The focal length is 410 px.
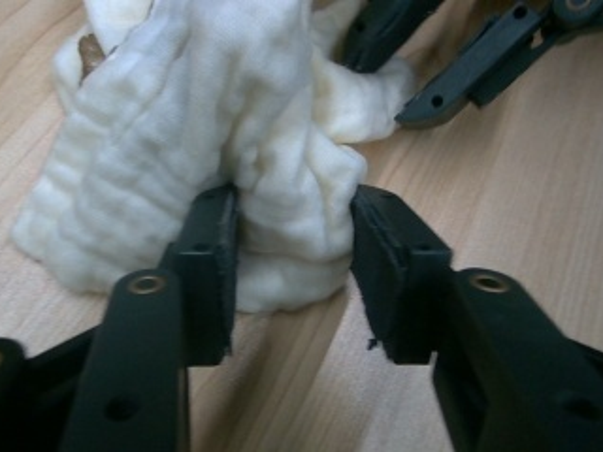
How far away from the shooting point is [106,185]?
0.274ft

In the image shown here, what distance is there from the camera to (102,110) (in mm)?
84

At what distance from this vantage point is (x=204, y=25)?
0.073 metres

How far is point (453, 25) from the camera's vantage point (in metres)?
0.164

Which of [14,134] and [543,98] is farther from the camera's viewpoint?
[543,98]

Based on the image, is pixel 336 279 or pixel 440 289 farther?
pixel 336 279

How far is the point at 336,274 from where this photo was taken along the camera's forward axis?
9.7 centimetres

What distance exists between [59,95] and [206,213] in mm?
75

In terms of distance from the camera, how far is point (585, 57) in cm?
17.3

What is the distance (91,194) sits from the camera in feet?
0.278

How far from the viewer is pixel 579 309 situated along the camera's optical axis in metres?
0.128

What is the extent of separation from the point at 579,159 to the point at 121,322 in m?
0.159

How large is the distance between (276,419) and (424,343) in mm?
43

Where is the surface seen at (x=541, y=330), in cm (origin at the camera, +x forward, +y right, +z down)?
(6.1, 3.4, 1.5)

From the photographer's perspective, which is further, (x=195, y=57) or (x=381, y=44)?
(x=381, y=44)

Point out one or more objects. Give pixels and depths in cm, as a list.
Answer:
- cloth (196, 113): 7.9 cm

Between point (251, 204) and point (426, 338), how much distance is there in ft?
0.143

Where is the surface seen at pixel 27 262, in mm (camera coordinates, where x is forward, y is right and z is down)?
(98, -70, 9)
